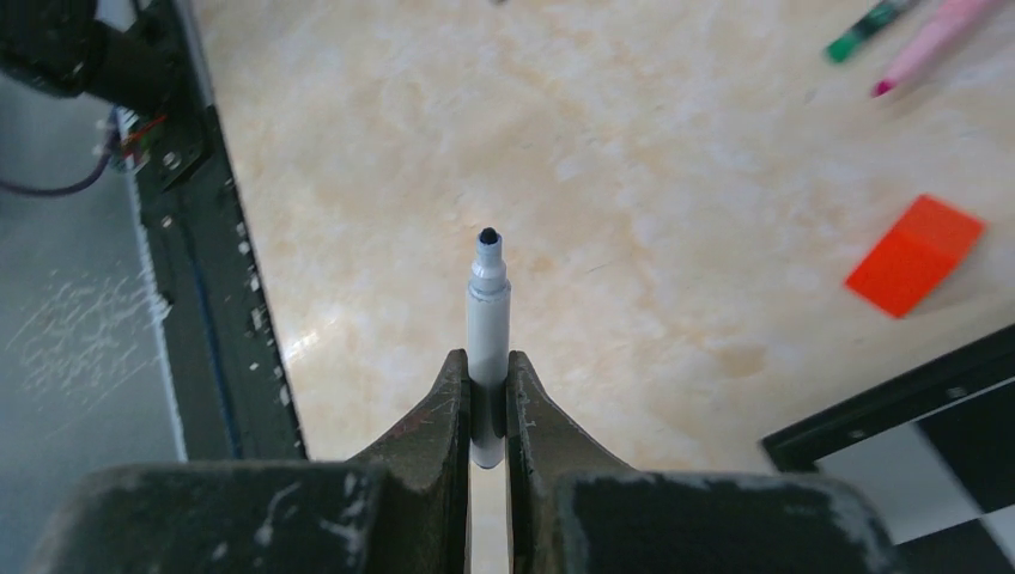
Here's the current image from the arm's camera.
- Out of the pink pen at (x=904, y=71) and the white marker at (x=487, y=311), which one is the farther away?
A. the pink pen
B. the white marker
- A. the pink pen
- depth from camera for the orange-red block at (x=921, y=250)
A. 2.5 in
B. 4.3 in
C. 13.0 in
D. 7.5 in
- D. 7.5 in
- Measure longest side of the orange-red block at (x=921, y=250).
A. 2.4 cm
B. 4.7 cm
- B. 4.7 cm
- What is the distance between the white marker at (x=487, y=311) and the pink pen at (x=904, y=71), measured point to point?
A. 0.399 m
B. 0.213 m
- B. 0.213 m
